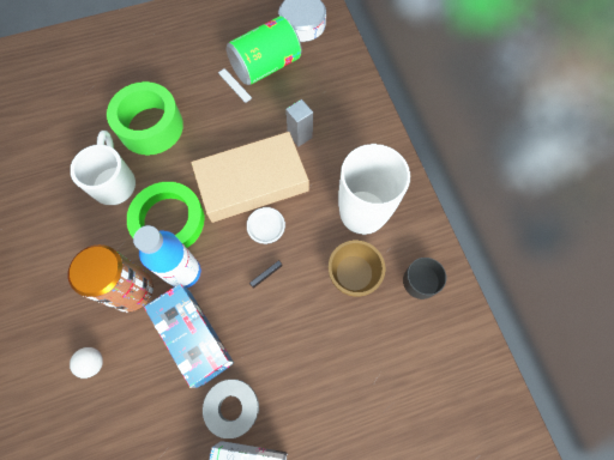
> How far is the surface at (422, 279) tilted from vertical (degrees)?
90
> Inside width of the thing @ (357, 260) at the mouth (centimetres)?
7.2
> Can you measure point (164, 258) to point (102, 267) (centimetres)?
7.7
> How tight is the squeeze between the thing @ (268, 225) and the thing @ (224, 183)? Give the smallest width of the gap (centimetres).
0.7
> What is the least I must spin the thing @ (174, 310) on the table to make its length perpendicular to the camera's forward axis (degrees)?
55
